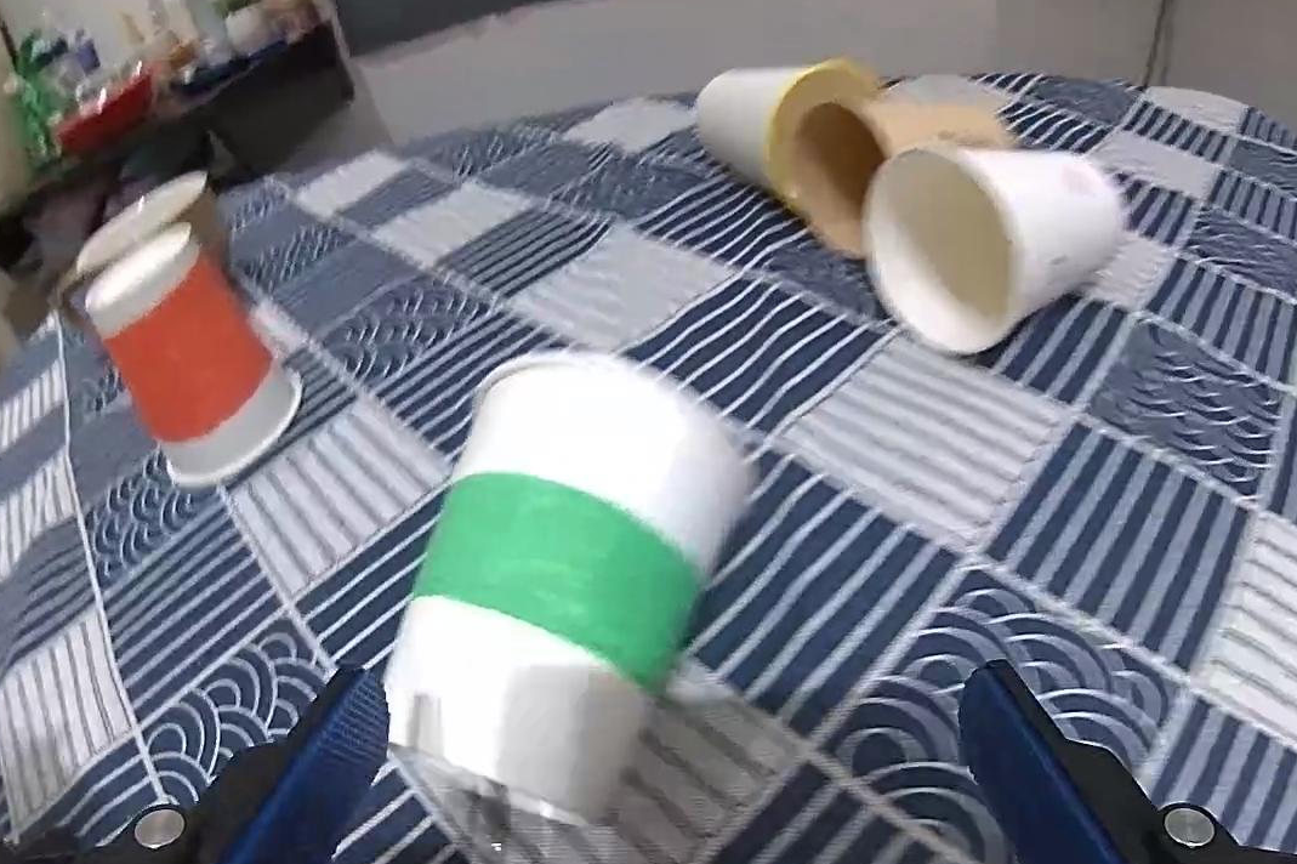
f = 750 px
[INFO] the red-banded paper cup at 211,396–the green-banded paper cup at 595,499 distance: 7.9 inches.
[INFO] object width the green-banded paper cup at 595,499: 2.3 inches.
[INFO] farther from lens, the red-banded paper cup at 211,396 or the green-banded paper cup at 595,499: The red-banded paper cup.
